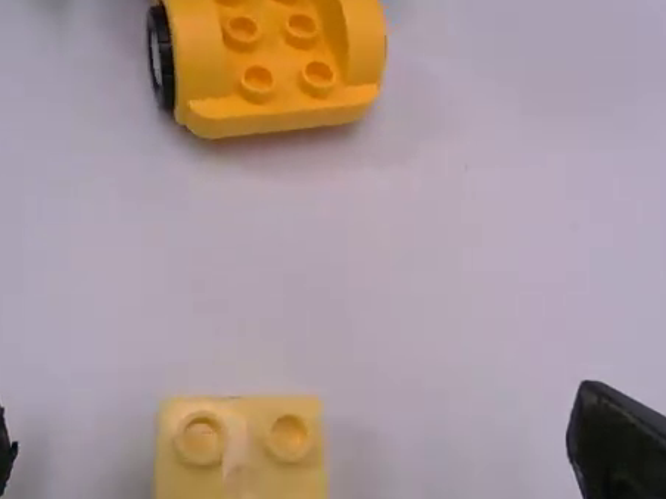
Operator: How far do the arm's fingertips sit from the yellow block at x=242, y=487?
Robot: 2.1 cm
